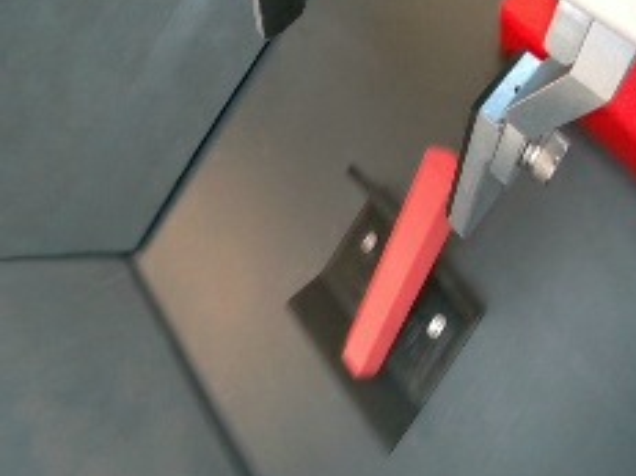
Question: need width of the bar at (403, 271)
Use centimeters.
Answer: 3.3 centimeters

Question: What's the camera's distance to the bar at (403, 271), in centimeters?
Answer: 28.2 centimeters

